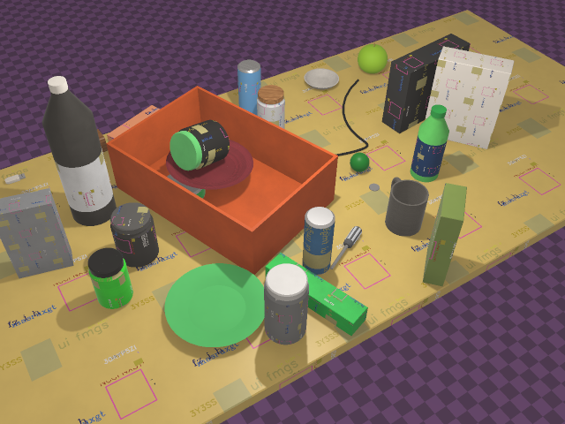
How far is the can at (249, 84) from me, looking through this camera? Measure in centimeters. 141.5 cm.
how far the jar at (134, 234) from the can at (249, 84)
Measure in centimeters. 49.4 cm.
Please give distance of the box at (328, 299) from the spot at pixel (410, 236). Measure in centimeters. 25.7 cm.
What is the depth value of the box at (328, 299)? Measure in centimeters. 106.9 cm.
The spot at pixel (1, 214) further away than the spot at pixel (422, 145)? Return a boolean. False
